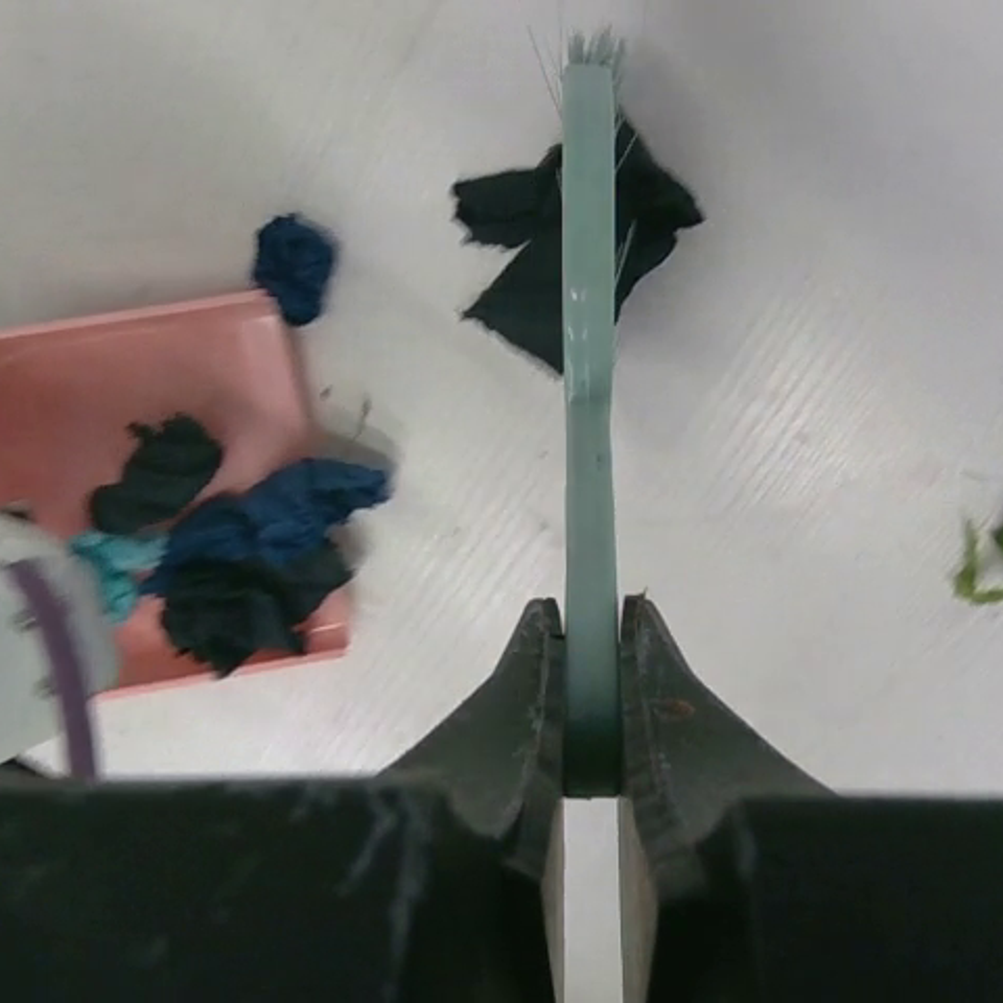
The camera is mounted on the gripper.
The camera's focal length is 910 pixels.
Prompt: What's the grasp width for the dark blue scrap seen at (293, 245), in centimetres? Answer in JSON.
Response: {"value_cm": 2.8}

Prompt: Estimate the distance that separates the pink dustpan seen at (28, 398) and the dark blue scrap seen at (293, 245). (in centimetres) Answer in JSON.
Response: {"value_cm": 13.2}

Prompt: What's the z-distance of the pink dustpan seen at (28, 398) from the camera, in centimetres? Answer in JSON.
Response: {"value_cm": 35.7}

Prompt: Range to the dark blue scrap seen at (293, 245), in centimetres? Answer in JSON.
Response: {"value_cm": 32.5}

